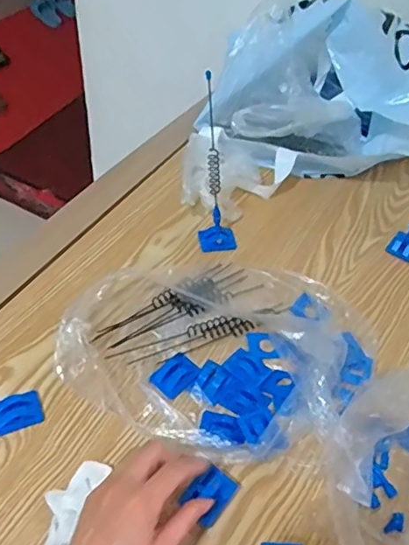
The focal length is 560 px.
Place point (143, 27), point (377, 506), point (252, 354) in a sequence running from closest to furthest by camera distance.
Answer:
point (377, 506) → point (252, 354) → point (143, 27)

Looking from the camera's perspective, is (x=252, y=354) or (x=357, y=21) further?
(x=357, y=21)

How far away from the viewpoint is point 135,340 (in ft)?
1.89

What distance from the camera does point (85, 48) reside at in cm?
131.6

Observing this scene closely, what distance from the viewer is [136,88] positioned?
4.362 feet

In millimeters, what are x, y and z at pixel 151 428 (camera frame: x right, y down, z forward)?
(-51, 148, 526)

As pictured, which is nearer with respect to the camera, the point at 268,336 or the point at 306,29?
the point at 268,336

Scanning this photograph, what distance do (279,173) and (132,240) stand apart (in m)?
0.21

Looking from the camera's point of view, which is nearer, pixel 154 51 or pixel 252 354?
pixel 252 354

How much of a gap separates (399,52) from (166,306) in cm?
49.5

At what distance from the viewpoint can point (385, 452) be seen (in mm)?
523

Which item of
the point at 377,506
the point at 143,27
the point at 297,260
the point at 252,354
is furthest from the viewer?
the point at 143,27

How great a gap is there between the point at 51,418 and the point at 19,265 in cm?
21.0

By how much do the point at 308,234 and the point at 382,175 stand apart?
18.0cm

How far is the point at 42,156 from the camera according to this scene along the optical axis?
2006 mm

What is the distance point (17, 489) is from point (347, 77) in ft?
2.16

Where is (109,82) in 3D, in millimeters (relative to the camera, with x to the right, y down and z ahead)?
(-225, -451, 1343)

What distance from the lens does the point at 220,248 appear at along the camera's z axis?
0.69 metres

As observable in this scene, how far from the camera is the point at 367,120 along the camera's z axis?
2.789ft

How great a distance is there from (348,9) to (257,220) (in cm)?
30.1

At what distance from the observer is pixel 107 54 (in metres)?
1.30

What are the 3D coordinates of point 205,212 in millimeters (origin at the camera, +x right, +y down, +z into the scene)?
(1, -78, 727)

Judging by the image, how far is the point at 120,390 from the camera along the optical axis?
557 mm
